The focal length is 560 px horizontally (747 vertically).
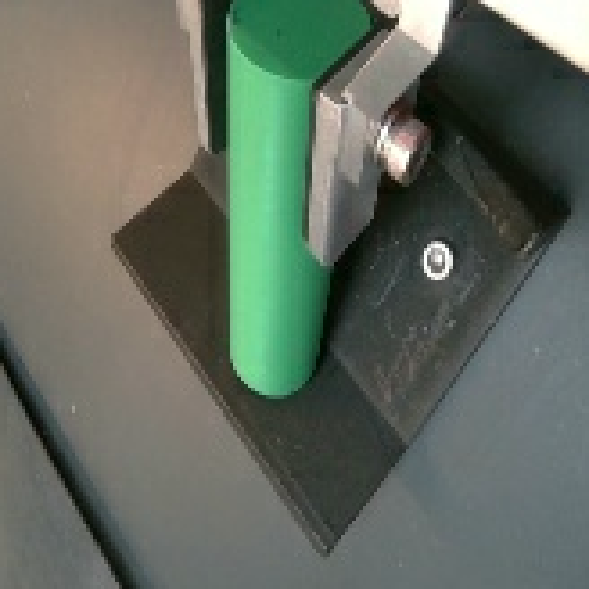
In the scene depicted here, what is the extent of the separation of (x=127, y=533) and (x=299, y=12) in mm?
225

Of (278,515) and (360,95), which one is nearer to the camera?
(360,95)

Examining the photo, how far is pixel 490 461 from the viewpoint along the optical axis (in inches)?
7.51

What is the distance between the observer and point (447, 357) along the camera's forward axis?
0.615 feet

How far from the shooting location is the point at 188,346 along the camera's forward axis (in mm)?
202

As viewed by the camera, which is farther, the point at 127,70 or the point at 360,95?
the point at 127,70

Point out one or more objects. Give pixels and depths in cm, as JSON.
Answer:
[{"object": "fixture", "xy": [425, 321], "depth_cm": 19.0}]

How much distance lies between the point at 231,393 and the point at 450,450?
77 millimetres

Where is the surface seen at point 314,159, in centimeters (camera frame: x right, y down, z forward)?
(0.4, -2.2, 12.0)

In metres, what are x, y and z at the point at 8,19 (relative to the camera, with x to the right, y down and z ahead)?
(-0.154, -0.111, 0.288)

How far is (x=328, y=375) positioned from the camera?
0.669ft

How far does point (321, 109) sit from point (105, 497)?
22.8 centimetres

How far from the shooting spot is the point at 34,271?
29.8cm

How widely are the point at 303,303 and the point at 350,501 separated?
5.7 centimetres

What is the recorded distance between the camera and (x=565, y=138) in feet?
0.563

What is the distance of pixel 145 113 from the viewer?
0.249 meters

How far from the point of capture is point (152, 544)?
272 millimetres

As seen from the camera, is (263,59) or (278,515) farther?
(278,515)
